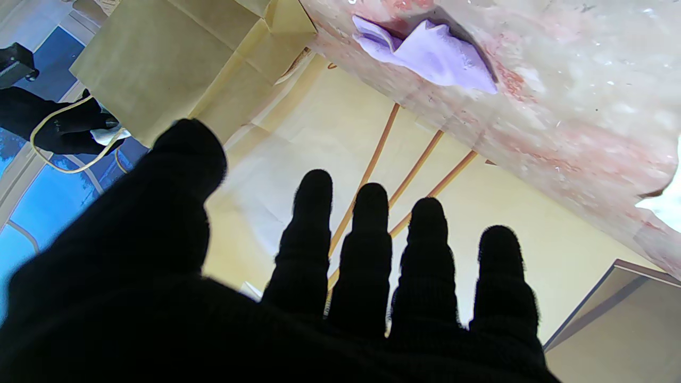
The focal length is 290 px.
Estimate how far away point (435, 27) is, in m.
0.216
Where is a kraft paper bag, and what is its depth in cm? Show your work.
Pixel: (183, 59)
Edges: (73, 73), (283, 73)
Size in pixels = 283 - 73 = 210 px
Actual size: about 28.8 cm
Distance from the camera = focal length * actual size / size in pixels = 290 * 28.8 / 210 = 39.8 cm
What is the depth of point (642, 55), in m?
0.139
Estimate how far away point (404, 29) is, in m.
0.271
